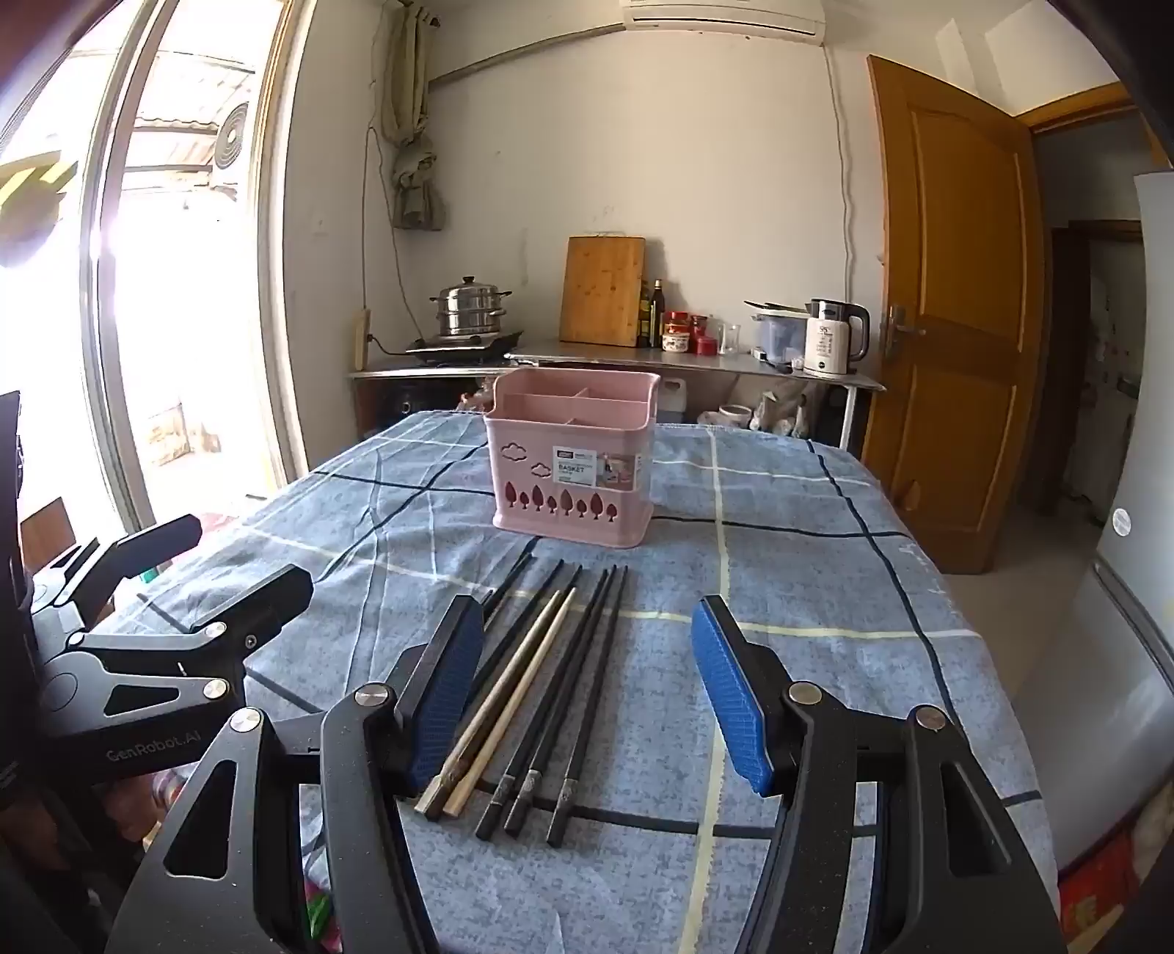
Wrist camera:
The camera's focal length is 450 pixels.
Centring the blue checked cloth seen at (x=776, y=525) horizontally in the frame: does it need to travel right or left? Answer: left
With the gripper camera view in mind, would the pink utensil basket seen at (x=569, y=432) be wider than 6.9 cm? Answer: yes
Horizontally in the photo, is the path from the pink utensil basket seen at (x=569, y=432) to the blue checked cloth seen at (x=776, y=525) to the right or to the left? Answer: right
